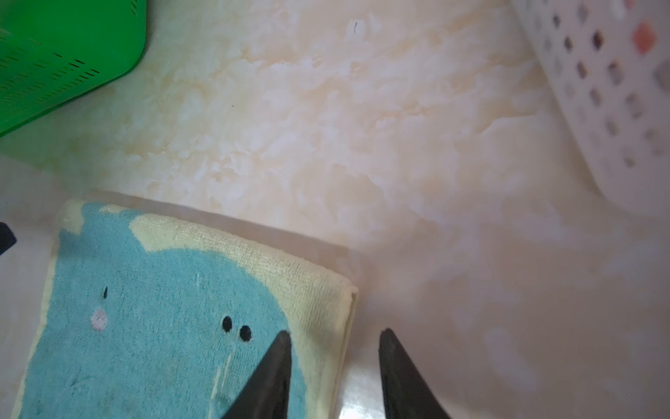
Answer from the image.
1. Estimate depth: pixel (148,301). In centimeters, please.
16 cm
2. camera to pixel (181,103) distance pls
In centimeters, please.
19 cm
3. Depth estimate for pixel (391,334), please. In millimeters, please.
88 mm
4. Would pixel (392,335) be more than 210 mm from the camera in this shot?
no
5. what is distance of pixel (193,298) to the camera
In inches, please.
6 in
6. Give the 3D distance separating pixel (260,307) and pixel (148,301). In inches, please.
4 in
